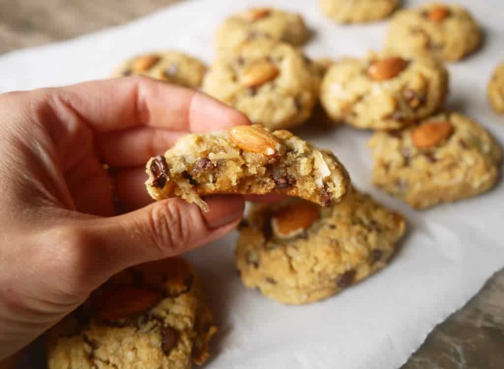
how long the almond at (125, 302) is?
about 2.2 centimeters
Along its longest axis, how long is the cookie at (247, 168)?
about 5.6 centimeters
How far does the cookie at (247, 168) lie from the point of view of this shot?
about 19.8 centimeters
